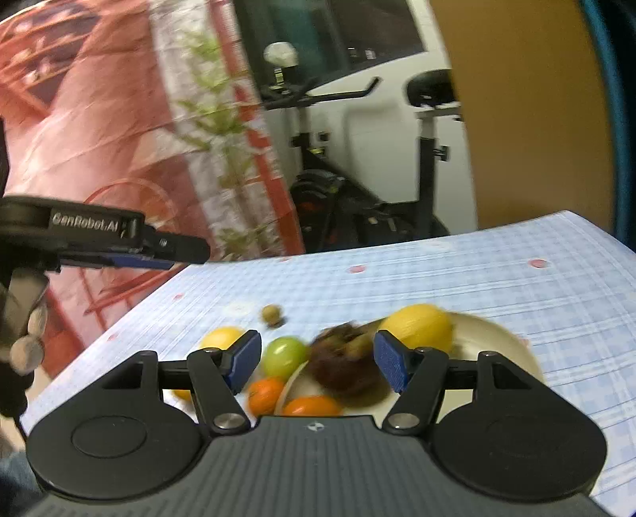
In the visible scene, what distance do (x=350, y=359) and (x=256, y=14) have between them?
214.3cm

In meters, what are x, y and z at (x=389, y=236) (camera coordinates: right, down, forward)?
(0.301, -0.109, 1.181)

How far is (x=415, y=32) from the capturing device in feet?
3.126

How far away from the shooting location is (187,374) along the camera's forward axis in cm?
8.1

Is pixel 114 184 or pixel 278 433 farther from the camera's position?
pixel 114 184

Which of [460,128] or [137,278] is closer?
[137,278]

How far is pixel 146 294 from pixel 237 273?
0.579 meters

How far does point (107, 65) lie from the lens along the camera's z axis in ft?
2.206

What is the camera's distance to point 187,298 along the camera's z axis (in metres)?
0.520

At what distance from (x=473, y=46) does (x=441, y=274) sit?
43.3 centimetres

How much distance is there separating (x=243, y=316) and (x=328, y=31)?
1.631 meters

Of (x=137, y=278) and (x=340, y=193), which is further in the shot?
(x=340, y=193)

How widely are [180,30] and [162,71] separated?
0.724 ft

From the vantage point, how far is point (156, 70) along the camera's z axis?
0.808 m

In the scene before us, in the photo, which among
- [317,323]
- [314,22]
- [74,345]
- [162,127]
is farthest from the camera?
[314,22]

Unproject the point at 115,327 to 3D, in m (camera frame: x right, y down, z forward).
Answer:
(-0.400, 0.128, 0.488)

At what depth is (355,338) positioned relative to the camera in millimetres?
210

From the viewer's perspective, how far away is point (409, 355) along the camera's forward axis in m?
0.094

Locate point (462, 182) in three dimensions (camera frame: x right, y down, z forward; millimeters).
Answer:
(612, -335, 1099)

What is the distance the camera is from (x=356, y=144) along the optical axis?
4.522 feet

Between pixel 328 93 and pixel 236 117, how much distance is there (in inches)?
20.90

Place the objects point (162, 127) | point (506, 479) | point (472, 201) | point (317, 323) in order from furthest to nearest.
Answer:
point (472, 201) → point (162, 127) → point (317, 323) → point (506, 479)

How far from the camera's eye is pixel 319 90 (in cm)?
134.8
